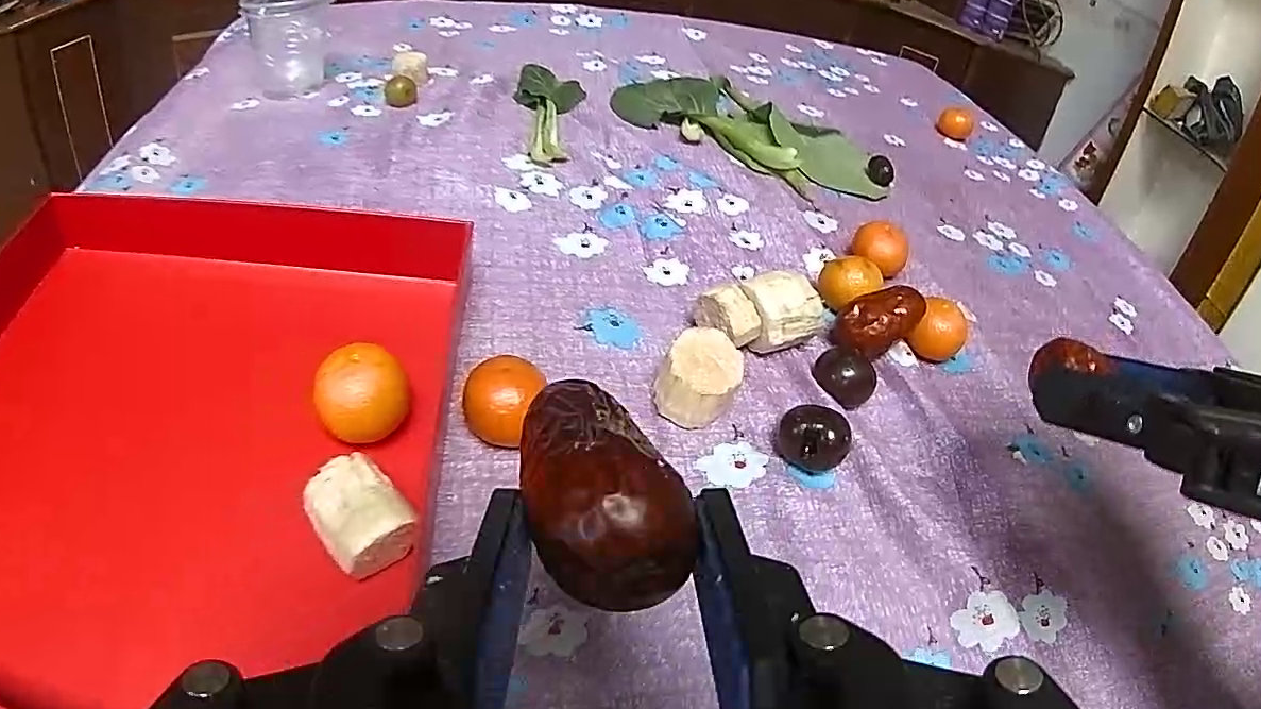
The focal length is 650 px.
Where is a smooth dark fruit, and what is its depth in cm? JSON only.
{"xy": [811, 438], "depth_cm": 23.4}
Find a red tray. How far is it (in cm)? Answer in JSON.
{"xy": [67, 515], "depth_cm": 16.4}
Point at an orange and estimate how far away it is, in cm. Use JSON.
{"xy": [361, 394], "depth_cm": 20.6}
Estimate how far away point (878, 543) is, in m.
0.221
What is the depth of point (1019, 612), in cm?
19.8
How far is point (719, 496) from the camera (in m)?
0.115
